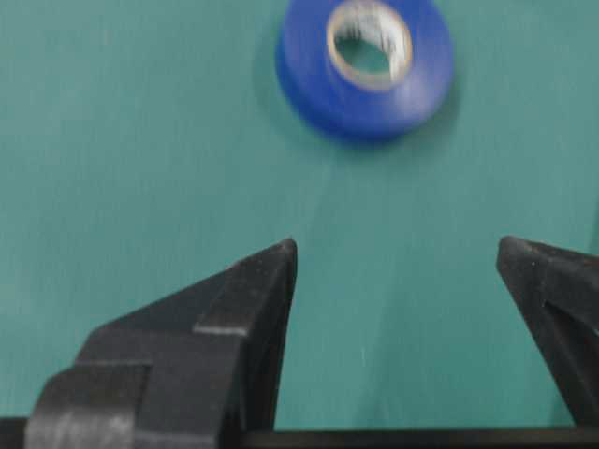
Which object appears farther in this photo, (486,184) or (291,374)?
(486,184)

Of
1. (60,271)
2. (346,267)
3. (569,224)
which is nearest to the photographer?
(60,271)

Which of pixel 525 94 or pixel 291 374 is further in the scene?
pixel 525 94

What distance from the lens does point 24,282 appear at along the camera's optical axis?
0.732 feet

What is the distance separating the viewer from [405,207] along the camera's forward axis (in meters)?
0.26

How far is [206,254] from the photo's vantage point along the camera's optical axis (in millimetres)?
239

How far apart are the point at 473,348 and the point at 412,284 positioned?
0.04 meters

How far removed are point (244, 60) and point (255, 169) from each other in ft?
0.16

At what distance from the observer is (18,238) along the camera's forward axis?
226mm

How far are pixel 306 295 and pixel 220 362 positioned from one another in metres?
0.16

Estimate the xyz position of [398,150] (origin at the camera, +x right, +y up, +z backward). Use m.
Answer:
(0.045, 0.037, -0.266)

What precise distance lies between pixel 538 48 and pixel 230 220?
0.17m

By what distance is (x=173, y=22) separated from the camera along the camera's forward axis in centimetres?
26.0

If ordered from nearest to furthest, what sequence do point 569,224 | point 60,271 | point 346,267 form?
point 60,271 < point 346,267 < point 569,224

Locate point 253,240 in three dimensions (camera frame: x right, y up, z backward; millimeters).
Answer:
(-17, -3, -244)

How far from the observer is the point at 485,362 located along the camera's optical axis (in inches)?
9.88

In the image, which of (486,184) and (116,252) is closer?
(116,252)

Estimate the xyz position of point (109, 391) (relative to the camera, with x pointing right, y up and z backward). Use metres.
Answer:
(-0.023, -0.019, -0.074)

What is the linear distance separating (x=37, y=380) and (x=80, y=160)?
0.276 feet

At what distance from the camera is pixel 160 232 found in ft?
0.78

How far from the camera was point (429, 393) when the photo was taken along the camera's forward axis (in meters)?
0.24

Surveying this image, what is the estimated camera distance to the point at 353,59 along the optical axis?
0.27 m

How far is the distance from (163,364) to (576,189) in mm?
251
